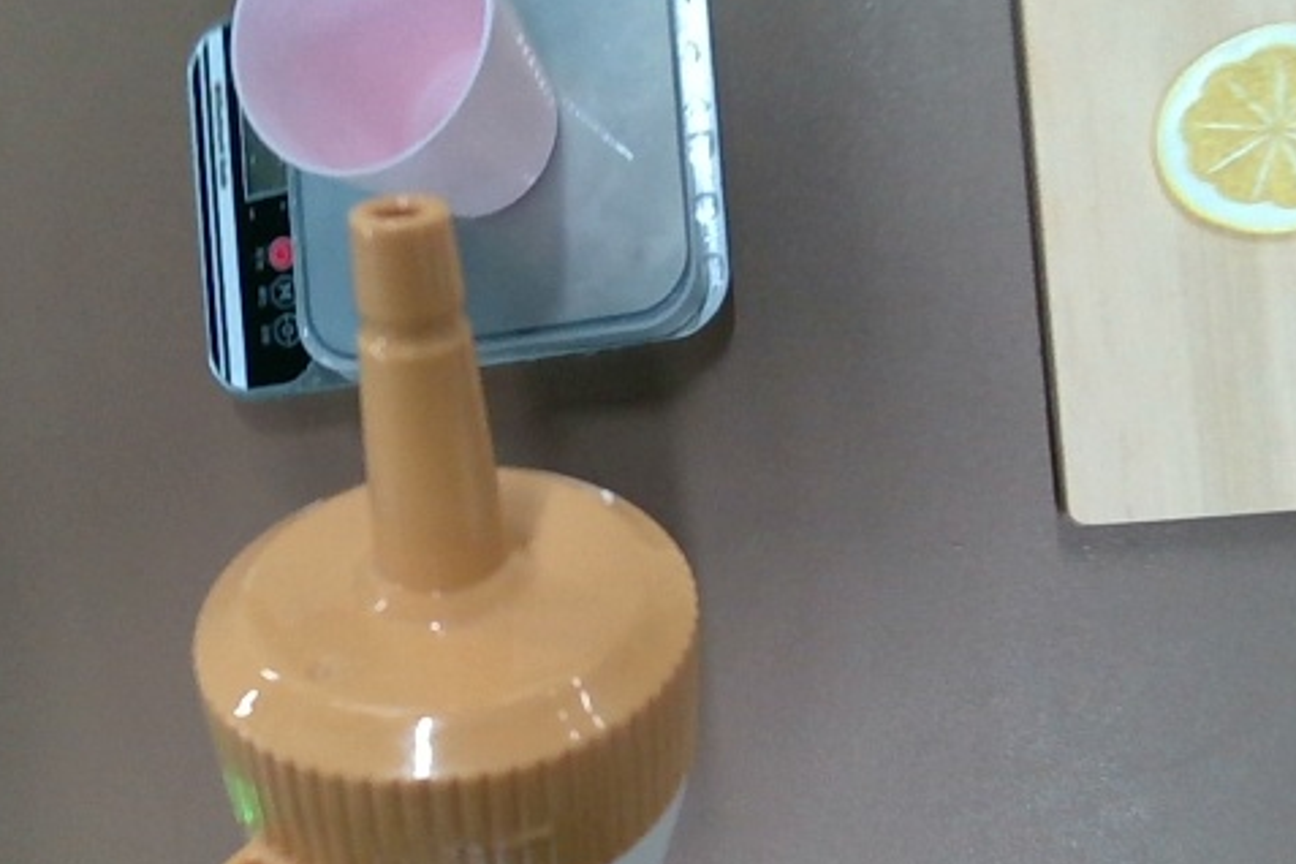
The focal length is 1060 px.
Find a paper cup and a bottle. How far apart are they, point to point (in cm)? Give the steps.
Paper cup: at (384, 69), depth ≈ 33.1 cm
Bottle: at (444, 661), depth ≈ 9.7 cm
Gap in the image plane ≈ 16.6 cm
Depth gap = 33.1 − 9.7 = 23.4 cm
Distance = √(gap in the image plane² + depth gap²) = √(16.6² + 23.4²) = 28.7 cm
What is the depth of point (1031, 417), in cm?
33.2
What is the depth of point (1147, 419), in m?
0.308
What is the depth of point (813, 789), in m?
0.356
